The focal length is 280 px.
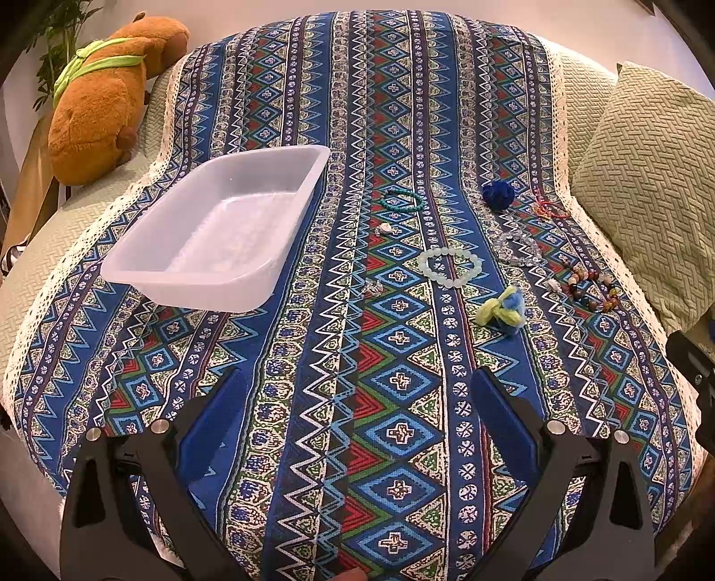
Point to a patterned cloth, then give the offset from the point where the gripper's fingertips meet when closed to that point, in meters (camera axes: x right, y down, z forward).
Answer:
(313, 357), offset (-0.031, 0.013, 0.064)

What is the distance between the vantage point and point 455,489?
0.396ft

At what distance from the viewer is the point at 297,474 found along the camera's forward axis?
13.4 cm

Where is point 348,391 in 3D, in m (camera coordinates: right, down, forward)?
(-0.006, 0.066, 0.174)

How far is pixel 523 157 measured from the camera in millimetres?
367

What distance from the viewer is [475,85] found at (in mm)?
323

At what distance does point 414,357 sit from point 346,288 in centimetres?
8.8

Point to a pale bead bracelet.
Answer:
(451, 267)

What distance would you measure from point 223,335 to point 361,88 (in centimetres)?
39.8

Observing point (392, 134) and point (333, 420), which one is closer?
point (333, 420)

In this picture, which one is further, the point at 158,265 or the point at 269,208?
the point at 269,208

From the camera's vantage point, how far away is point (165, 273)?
172mm

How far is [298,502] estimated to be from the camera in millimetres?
120

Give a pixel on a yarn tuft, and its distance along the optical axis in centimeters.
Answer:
(503,311), 18.6 centimeters

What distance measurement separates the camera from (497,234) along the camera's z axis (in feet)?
0.96

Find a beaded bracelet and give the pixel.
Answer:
[401,200]

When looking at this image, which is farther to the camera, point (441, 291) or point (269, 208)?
point (269, 208)

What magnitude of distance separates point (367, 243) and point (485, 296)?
132 mm

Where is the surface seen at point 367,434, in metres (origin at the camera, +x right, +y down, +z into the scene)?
(0.006, 0.087, 0.152)

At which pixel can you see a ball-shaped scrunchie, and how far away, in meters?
[499, 194], 0.310 meters

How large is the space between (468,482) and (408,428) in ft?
0.17

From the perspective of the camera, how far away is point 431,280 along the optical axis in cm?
24.5

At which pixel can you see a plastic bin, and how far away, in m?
(215, 227), 0.337 m
